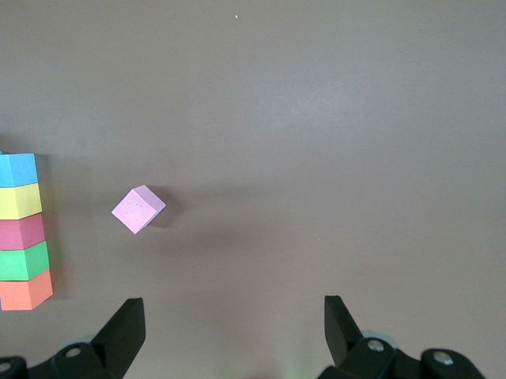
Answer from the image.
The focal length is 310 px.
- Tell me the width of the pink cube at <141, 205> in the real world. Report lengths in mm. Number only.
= 77
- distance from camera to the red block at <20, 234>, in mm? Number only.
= 570
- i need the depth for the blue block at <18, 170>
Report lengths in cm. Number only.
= 57.0
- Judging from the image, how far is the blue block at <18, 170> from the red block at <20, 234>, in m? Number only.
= 0.122
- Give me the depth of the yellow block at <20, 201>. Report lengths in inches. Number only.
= 22.5
